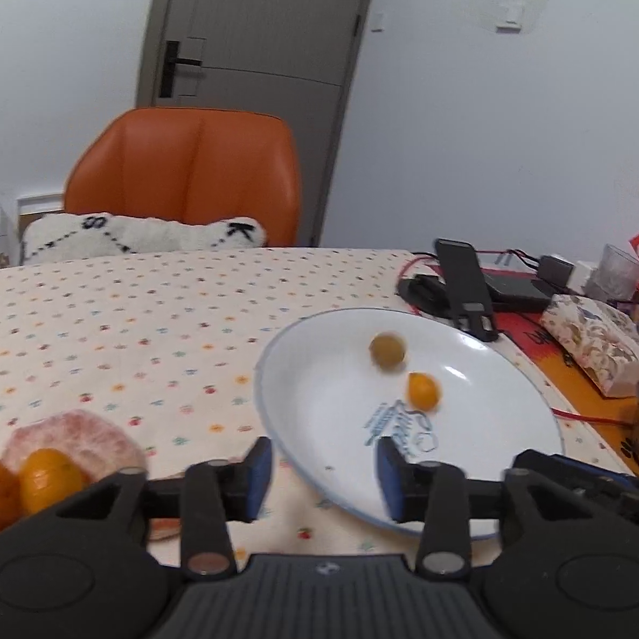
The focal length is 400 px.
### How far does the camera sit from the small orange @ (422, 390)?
11.1 inches

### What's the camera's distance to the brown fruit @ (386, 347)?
12.2 inches

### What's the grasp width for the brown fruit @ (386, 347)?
1.2 inches

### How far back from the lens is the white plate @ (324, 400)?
10.9 inches

